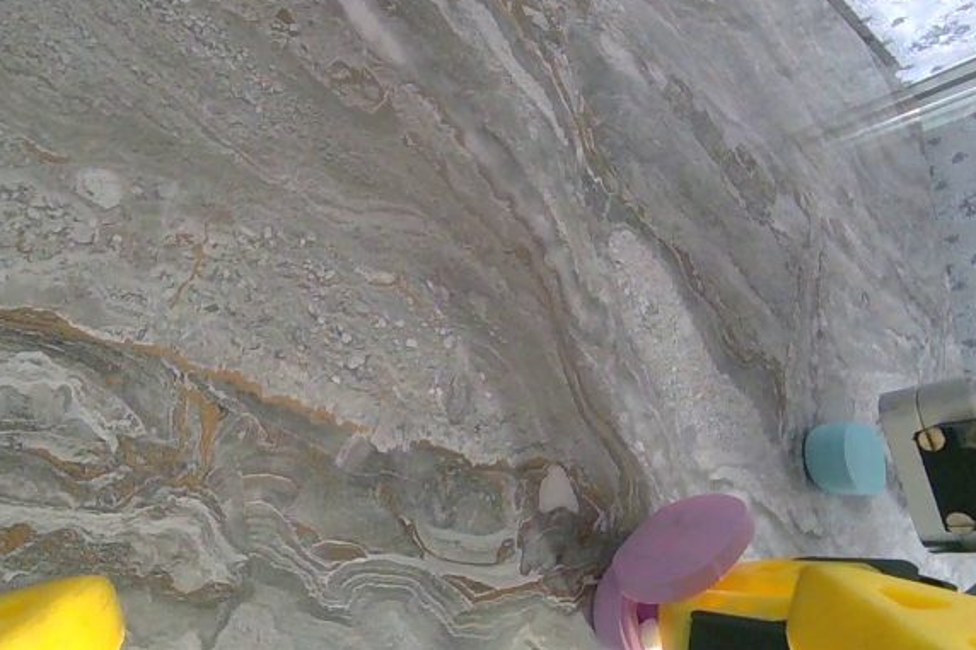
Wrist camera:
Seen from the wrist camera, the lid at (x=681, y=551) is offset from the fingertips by 0.079 m to the right.
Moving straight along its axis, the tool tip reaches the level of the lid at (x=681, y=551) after 0.109 m.
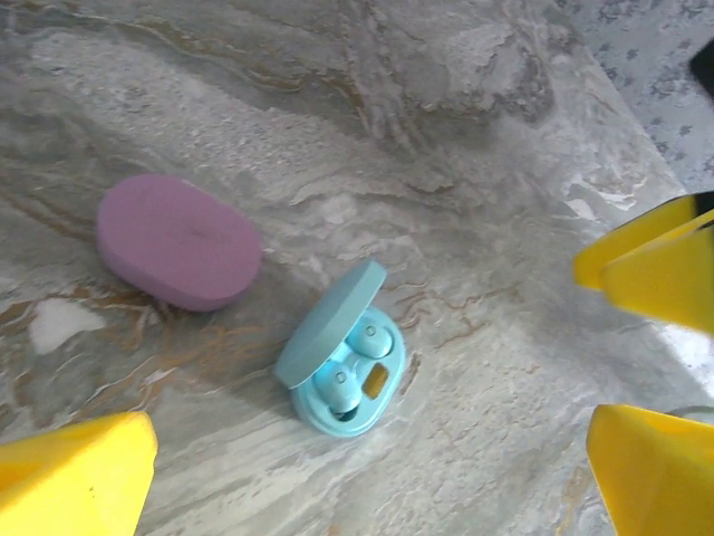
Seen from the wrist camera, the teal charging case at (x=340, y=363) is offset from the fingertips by 0.011 m to the left.
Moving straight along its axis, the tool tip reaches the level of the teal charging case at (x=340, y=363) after 0.074 m.
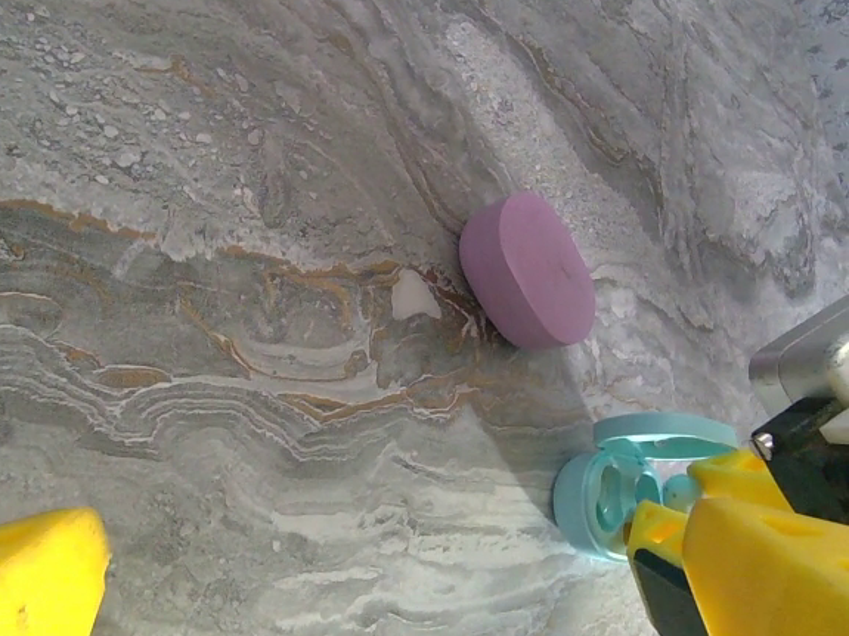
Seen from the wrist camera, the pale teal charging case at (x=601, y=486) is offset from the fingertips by 0.079 m to the right.
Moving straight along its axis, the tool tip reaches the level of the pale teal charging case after 0.099 m.
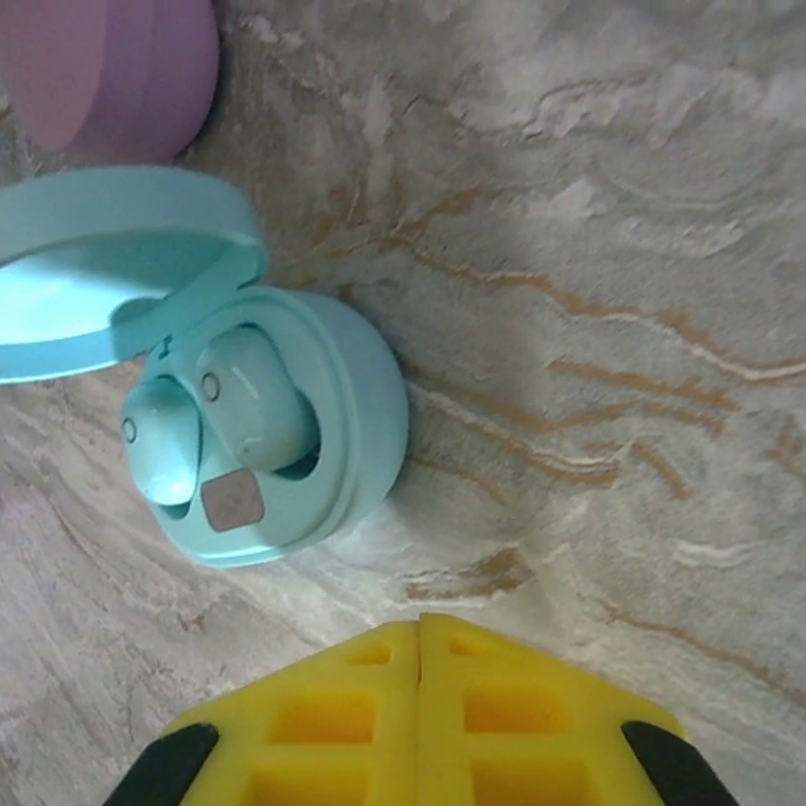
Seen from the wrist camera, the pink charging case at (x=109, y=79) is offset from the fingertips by 0.049 m to the left.
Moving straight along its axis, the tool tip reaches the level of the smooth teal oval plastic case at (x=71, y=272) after 0.024 m.
